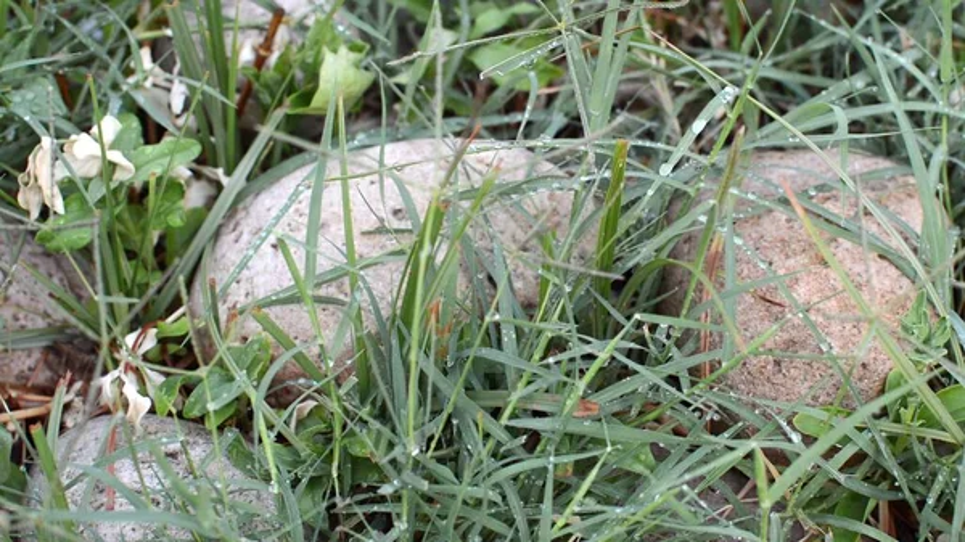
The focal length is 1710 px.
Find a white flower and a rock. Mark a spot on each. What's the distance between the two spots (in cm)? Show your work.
White flower: pixel (129, 377), depth ~ 63.2 cm
Rock: pixel (381, 234), depth ~ 64.9 cm
Offset in the image plane ~ 10.7 cm
Depth offset = 64.9 - 63.2 = 1.7 cm
Distance = sqrt(offset in the image plane**2 + depth offset**2) = sqrt(10.7**2 + 1.7**2) = 10.8 cm
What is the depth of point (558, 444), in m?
0.591
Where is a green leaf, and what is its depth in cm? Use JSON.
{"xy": [518, 74], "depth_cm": 71.7}
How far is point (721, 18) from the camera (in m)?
0.775
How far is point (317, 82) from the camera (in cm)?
71.0
